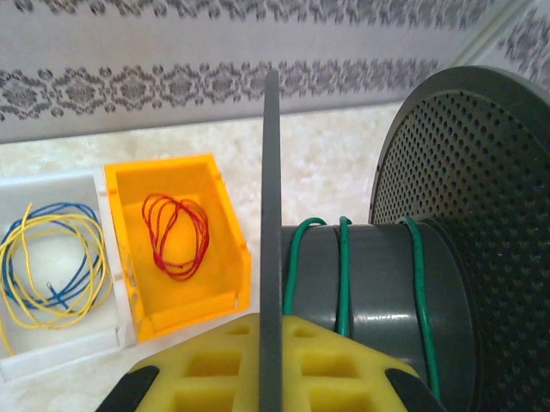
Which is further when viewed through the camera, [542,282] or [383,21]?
[383,21]

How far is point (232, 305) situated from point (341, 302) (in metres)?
0.28

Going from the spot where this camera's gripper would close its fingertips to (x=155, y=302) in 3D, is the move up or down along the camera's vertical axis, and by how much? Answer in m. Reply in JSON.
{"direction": "down", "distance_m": 0.070}

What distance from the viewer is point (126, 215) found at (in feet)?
1.34

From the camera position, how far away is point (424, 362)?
0.10m

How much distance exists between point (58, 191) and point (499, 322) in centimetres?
38.0

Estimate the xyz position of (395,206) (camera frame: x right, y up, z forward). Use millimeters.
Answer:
(59, 1, 159)

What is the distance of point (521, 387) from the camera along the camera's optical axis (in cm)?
9.1

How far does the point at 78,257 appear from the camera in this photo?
36.7cm

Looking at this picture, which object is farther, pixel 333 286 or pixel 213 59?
pixel 213 59

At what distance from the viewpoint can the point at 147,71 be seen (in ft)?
1.34

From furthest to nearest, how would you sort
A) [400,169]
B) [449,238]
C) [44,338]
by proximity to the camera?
[44,338]
[400,169]
[449,238]

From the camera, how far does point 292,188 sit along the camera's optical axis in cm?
51.5

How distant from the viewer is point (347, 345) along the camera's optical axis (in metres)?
0.07

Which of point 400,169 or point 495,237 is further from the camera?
point 400,169

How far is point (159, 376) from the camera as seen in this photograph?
0.06m

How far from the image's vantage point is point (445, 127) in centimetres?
12.0

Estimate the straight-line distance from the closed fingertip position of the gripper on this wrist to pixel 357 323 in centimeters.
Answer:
3.1

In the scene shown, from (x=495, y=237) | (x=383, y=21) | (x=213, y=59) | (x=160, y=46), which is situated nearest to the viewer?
(x=495, y=237)

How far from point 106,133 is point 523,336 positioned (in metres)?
0.49

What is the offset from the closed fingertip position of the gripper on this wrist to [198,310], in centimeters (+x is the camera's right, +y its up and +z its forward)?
(-7.5, -7.1, 25.7)

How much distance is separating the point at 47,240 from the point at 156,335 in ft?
0.53

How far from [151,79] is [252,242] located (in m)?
0.24

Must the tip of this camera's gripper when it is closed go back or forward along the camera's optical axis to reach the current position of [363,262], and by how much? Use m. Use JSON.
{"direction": "forward", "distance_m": 0.027}

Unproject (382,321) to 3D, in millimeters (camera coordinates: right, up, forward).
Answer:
(37, -37, 109)

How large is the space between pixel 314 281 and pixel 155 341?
307mm

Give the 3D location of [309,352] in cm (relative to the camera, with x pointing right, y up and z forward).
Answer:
(0.9, -3.1, 7.3)
